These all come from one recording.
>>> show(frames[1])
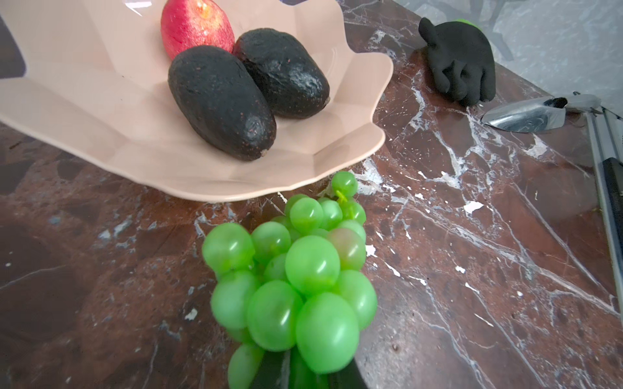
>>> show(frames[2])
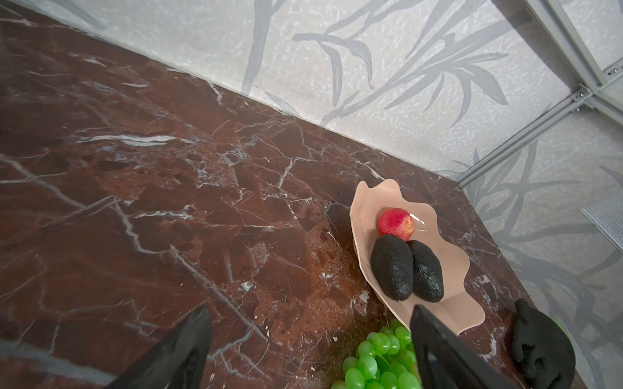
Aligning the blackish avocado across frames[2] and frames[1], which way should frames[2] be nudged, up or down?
up

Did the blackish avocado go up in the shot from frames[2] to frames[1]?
yes

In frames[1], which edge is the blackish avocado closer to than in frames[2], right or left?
left

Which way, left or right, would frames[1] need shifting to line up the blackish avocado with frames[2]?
right

